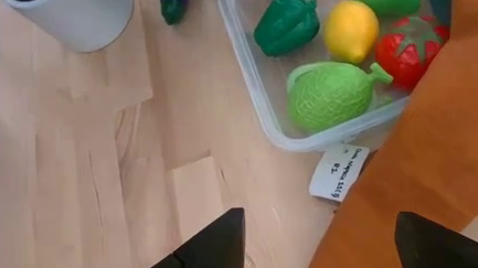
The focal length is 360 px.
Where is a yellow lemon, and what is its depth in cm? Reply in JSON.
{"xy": [353, 23], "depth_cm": 27.0}
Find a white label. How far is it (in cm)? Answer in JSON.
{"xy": [341, 163], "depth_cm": 27.7}
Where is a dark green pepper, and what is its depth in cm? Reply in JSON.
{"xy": [289, 24], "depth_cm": 28.5}
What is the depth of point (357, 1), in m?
0.277
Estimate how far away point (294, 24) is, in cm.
28.5
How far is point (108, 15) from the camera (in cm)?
36.1
